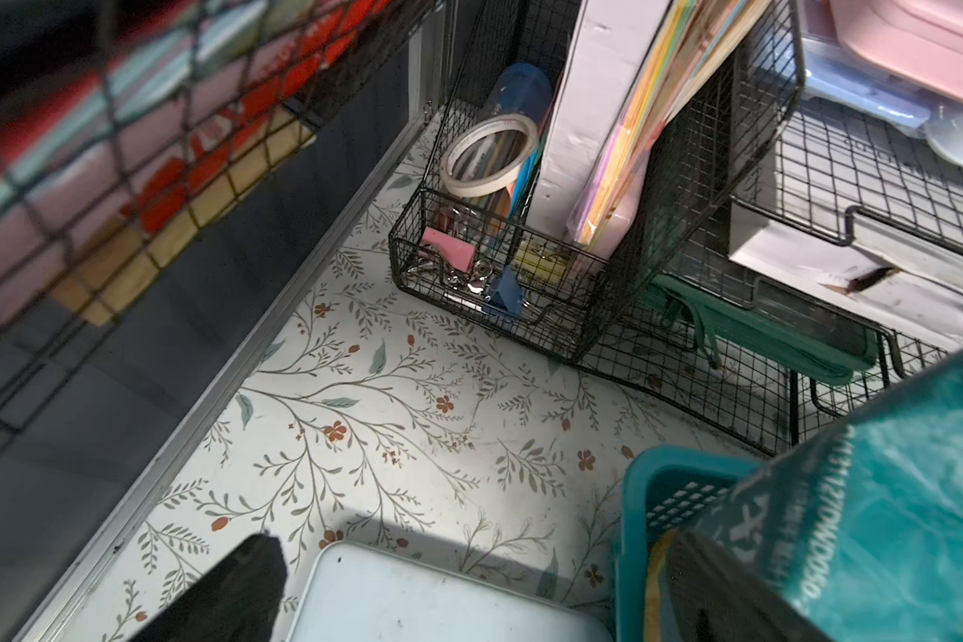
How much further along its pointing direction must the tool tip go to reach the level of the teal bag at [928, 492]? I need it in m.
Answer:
0.015 m
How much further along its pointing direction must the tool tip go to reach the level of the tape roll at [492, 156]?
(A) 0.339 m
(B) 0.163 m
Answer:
(A) 0.339 m
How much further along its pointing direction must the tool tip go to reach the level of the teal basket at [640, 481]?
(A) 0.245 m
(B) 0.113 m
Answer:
(B) 0.113 m
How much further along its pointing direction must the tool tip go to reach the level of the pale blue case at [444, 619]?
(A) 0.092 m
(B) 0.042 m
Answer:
(A) 0.092 m
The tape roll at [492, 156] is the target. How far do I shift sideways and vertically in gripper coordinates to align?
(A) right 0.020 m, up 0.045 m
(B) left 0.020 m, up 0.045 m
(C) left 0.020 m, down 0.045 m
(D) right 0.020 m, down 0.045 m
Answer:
(A) right 0.020 m, up 0.045 m
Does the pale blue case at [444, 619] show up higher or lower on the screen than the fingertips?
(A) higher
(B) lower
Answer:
(B) lower
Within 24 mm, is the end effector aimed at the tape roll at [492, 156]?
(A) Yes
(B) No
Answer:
(B) No
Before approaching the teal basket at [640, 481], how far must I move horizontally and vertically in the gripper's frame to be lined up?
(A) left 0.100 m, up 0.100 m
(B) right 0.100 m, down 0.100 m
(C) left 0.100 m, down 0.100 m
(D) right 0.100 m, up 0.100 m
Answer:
(B) right 0.100 m, down 0.100 m
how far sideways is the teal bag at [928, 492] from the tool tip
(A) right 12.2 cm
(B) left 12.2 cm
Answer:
(A) right 12.2 cm
